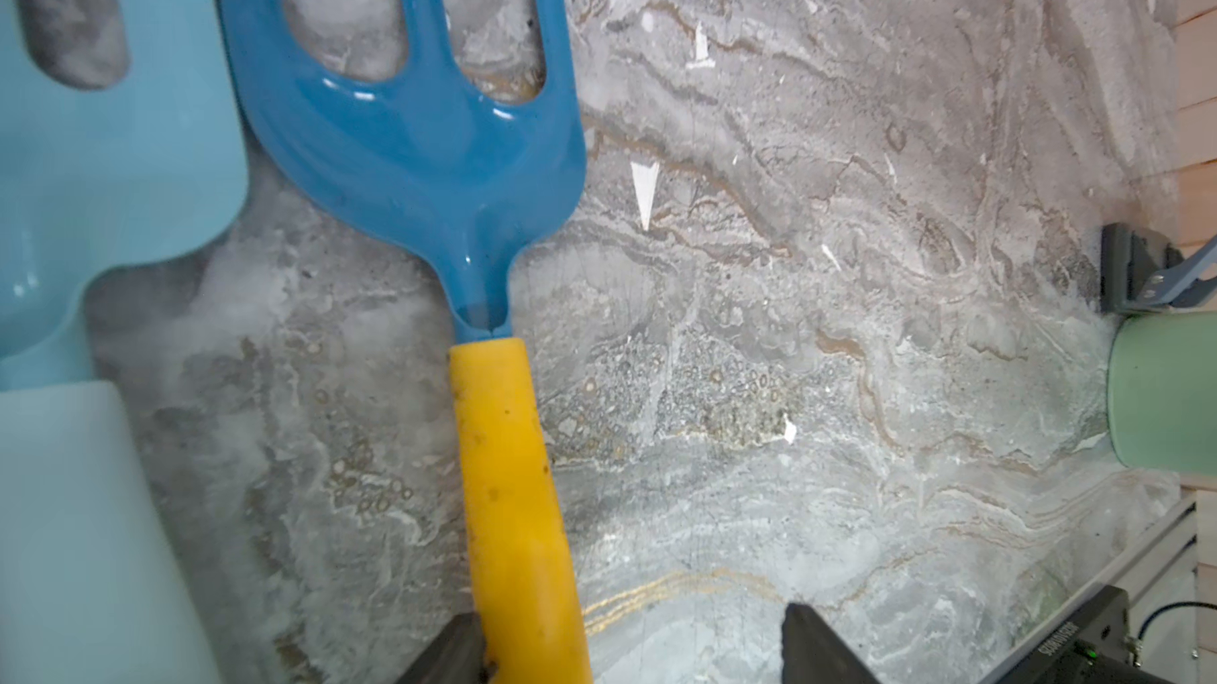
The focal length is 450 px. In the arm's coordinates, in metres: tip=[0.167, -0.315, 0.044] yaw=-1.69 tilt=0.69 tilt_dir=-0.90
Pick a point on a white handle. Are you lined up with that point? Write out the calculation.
White handle: pixel (109, 676)
Spot straight below the gripper: (574, 569)
Gap right in the image ≈ -0.086 m
Gap up in the image ≈ 0.004 m
Image right, in the arm's axes = (cos(yaw), sin(yaw)) = (cos(-1.69), sin(-1.69)) = (-0.119, -0.993)
Image up, in the arm's axes = (-sin(yaw), cos(yaw)) = (0.993, -0.119)
Move = gap right × image right + gap up × image up = -0.086 × (-0.119, -0.993) + 0.004 × (0.993, -0.119) = (0.014, 0.085) m
New position = tip + move = (0.167, -0.315) + (0.014, 0.085) = (0.181, -0.230) m
Length of the move = √(0.014² + 0.085²) = 0.086 m
Lined up (within 0.02 m)? 0.086 ≥ 0.02, so no
